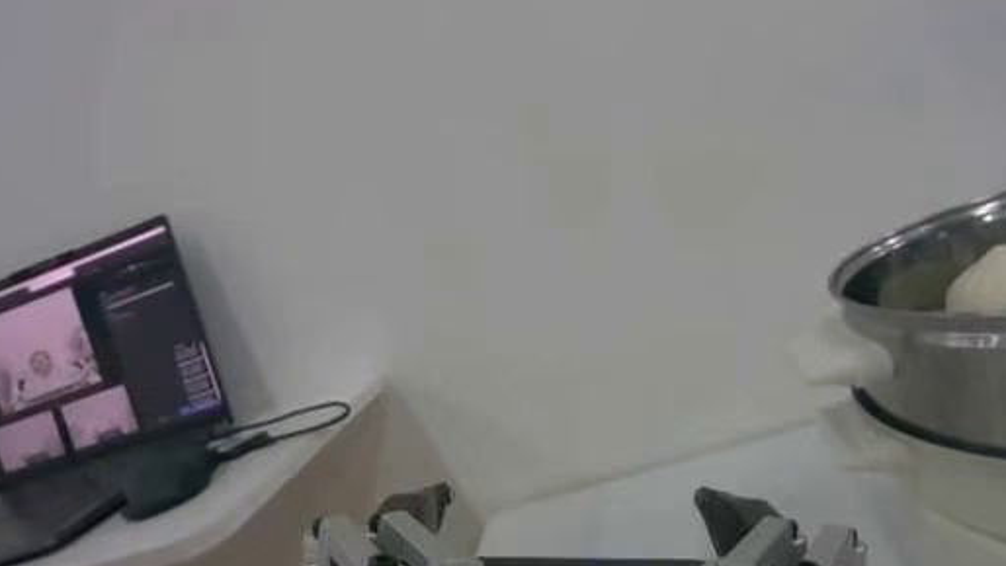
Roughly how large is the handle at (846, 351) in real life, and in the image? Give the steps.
Actual size ≈ 5.5 cm
Opposite edges: (790, 351), (885, 351)
Size in pixels = 885 - 790 = 95 px
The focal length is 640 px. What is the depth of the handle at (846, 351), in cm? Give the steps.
Depth = focal length × actual size / size in pixels = 640 × 5.5 / 95 = 37.1 cm
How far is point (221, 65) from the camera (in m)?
0.687
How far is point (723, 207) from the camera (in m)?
0.664
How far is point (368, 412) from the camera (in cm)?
76.0
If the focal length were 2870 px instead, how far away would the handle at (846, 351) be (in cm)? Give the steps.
Depth = focal length × actual size / size in pixels = 2870 × 5.5 / 95 = 166.2 cm
